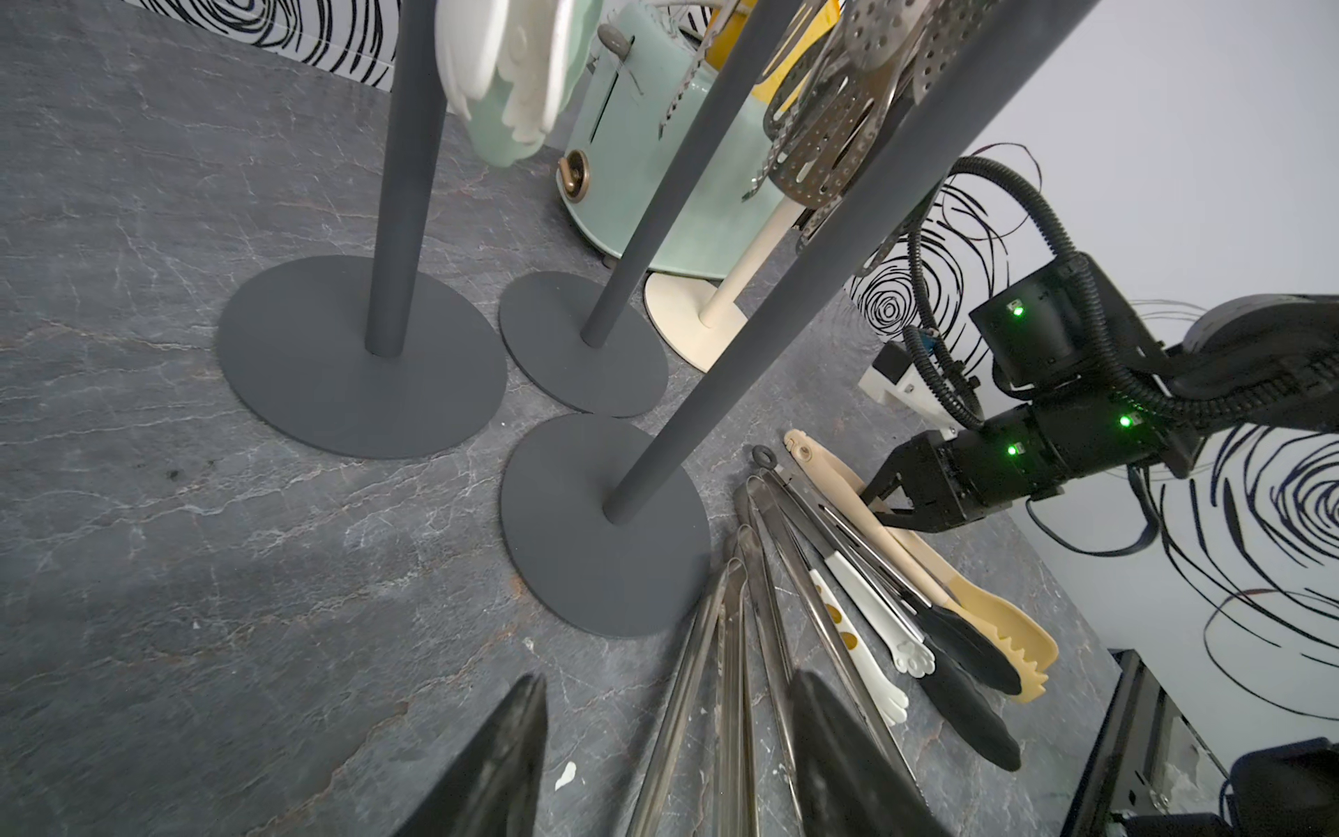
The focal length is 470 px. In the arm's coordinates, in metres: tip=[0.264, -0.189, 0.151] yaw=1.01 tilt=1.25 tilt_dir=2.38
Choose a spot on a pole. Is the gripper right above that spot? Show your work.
Pole: at (1025, 27)
Spot straight below the gripper: (478, 777)
Error right in the image ≈ 0.036 m
Error up in the image ≈ 0.119 m
Image right, in the arm's axes = (cos(yaw), sin(yaw)) = (cos(1.01), sin(1.01)) = (0.532, 0.847)
Image up, in the arm's axes = (-sin(yaw), cos(yaw)) = (-0.847, 0.532)
Move = error right * image right + error up * image up = 0.036 * (0.532, 0.847) + 0.119 * (-0.847, 0.532) = (-0.082, 0.094) m
New position = tip + move = (0.264, -0.189) + (-0.082, 0.094) = (0.182, -0.095) m
Length of the move = sqrt((-0.082)^2 + 0.094^2) = 0.125 m
Lined up (within 0.02 m)? 0.125 >= 0.02, so no
